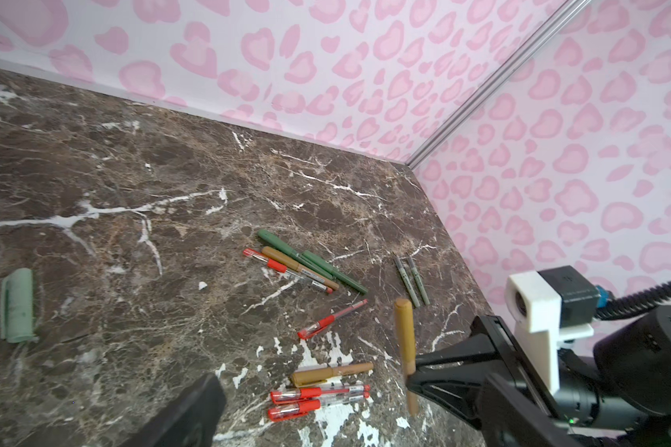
TCP lateral offset to the dark green pens at x=313, y=262	5.8 cm left.
the dark green pens at x=313, y=262 approach depth from the jaw tips	31.0 cm.
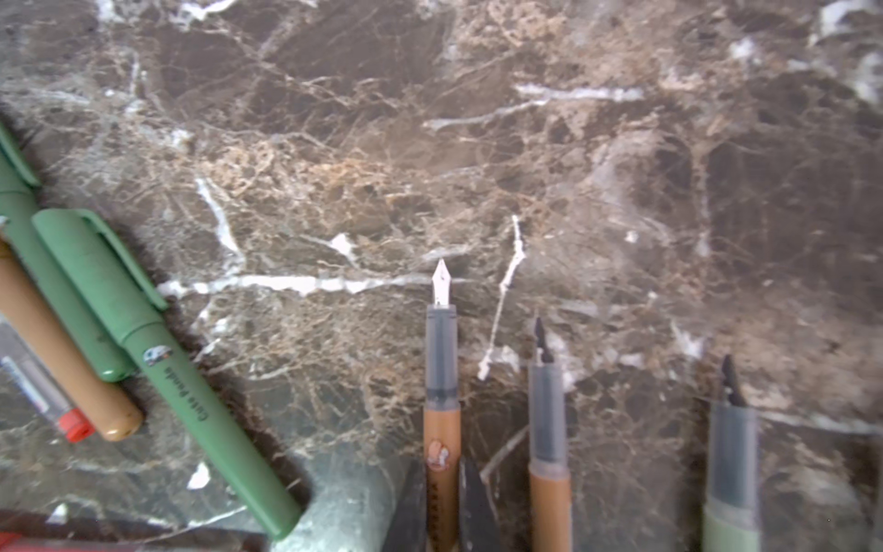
TCP lateral offset to the uncapped tan pen at x=441, y=382	0.4 cm left.
the uncapped tan pen at x=441, y=382 approach depth from the jaw tips	0.8 cm.
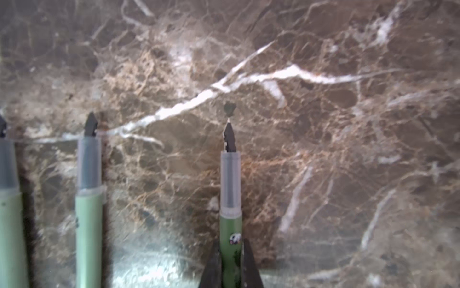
TCP lateral offset to the uncapped dark green pen at x=230, y=224	0.4 cm left.
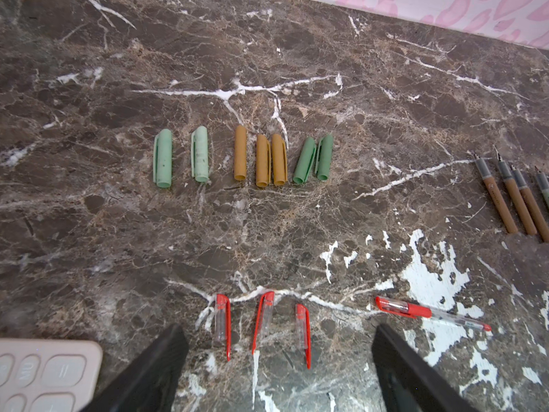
TCP lateral offset to the pink calculator at x=25, y=371	17.1 cm left.
